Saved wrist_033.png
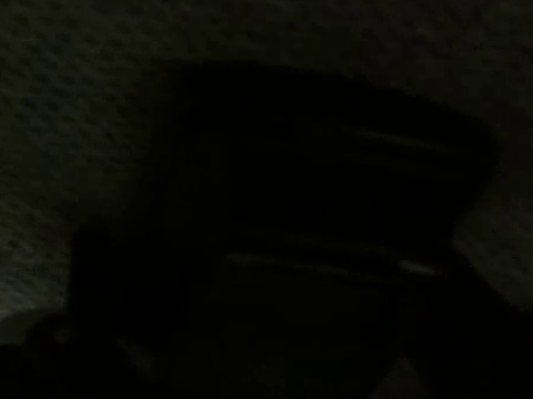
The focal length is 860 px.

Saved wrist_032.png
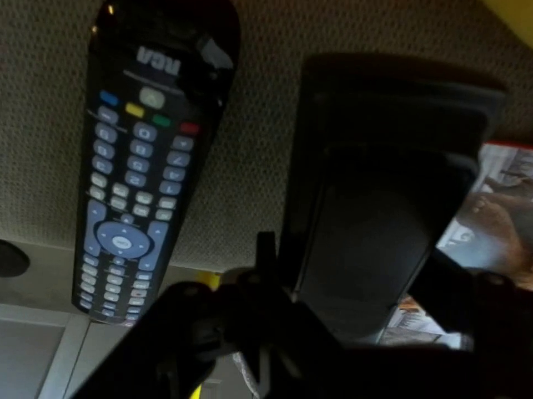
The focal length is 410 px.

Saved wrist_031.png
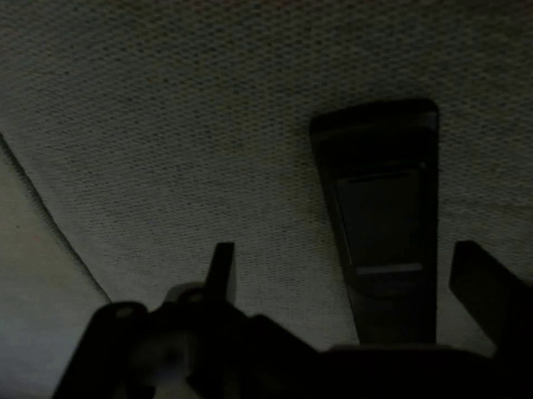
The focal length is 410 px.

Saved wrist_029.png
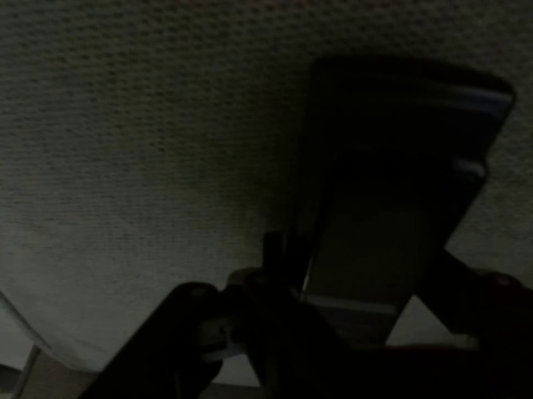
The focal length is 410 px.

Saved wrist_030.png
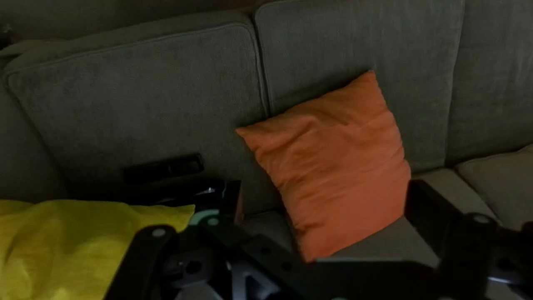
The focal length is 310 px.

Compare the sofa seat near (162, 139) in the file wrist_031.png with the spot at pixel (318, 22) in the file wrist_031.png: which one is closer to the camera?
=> The spot at pixel (318, 22) in the file wrist_031.png.
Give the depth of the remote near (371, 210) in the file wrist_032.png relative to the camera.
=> 11.1 cm.
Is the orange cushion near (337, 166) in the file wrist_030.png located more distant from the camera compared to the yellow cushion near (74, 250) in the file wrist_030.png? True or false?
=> True.
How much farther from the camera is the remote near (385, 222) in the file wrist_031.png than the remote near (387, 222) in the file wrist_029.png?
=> 7.4 cm.
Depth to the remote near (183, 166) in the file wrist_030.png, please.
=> 80.6 cm.
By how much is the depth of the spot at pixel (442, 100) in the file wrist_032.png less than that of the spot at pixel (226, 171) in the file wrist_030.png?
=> 76.0 cm.
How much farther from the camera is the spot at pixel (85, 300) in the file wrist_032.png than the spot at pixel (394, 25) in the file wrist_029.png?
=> 12.4 cm.
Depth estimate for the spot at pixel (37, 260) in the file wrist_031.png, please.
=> 30.6 cm.
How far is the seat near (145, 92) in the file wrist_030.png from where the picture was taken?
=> 71.2 cm.
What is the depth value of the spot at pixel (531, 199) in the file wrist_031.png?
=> 19.1 cm.
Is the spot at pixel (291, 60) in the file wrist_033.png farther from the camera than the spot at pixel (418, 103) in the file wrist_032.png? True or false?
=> True.
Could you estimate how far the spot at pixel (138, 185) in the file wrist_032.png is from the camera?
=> 16.5 cm.
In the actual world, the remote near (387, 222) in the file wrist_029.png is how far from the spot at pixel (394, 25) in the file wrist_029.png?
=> 5.5 cm.
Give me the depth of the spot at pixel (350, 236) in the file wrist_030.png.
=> 84.9 cm.
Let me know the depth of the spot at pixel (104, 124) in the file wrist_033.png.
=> 13.9 cm.
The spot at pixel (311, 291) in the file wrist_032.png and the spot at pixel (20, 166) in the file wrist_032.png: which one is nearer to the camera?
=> The spot at pixel (311, 291) in the file wrist_032.png.
